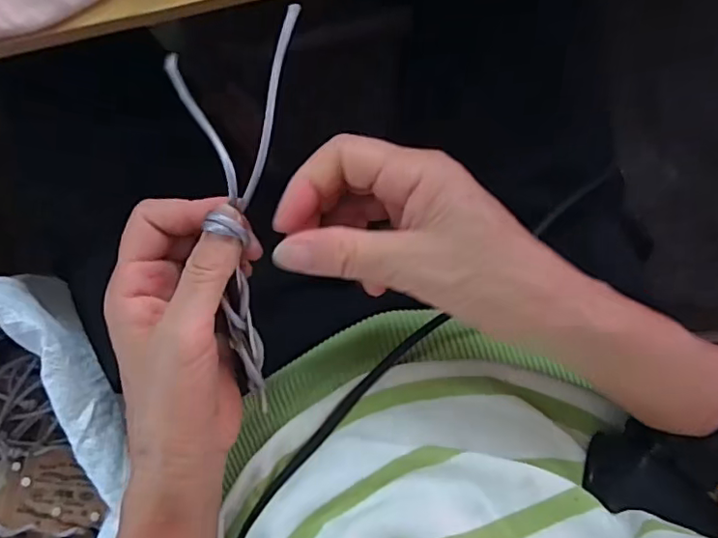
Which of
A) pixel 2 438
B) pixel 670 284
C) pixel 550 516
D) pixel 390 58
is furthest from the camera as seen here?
pixel 670 284

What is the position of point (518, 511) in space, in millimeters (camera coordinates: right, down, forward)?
(71, 109, 255)

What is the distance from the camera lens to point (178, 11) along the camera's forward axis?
0.30 metres

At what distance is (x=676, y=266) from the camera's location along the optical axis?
0.77m

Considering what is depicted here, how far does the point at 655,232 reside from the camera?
799mm

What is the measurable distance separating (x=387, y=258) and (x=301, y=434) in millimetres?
118

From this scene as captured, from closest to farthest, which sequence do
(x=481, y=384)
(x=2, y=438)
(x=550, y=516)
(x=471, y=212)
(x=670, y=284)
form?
(x=471, y=212) < (x=550, y=516) < (x=481, y=384) < (x=2, y=438) < (x=670, y=284)

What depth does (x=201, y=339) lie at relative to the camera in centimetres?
24.1

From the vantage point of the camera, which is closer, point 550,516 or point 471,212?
point 471,212

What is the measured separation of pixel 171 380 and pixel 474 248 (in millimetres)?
138

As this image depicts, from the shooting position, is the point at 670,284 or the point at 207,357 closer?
the point at 207,357

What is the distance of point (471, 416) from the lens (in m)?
0.27

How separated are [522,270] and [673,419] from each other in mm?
108

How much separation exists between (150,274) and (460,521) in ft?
0.59

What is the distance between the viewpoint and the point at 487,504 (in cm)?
25.6

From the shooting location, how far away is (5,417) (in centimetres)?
45.7

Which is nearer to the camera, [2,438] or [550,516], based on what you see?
[550,516]

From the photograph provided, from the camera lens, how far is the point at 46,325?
36.2cm

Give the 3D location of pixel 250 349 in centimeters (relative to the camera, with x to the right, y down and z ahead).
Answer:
(-5.4, 4.0, 27.9)

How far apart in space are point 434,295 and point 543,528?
0.387 feet

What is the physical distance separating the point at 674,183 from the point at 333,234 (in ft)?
2.35

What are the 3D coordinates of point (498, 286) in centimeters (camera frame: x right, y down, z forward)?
(5.4, 0.7, 22.0)

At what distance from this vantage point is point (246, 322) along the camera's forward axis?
276 millimetres
